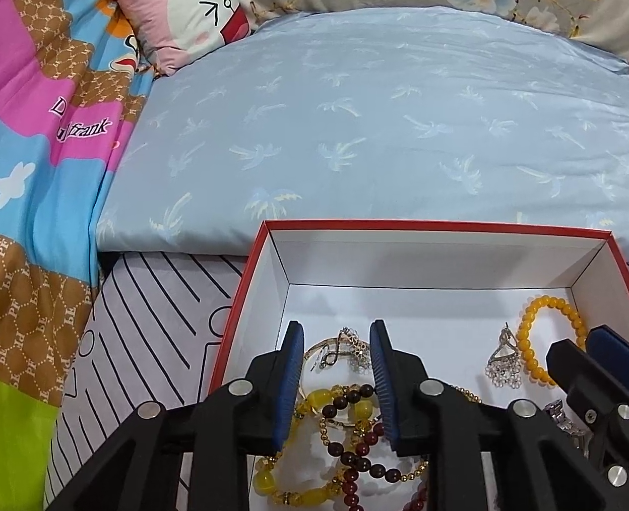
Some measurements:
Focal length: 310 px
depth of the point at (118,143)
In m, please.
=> 0.318 metres
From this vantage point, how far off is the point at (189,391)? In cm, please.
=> 18.0 centimetres
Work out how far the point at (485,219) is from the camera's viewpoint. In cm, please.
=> 19.2 centimetres
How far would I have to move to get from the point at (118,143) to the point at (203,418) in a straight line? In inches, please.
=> 15.0 inches
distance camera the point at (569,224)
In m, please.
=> 0.174 metres
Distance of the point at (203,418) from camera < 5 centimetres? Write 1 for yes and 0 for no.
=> 0
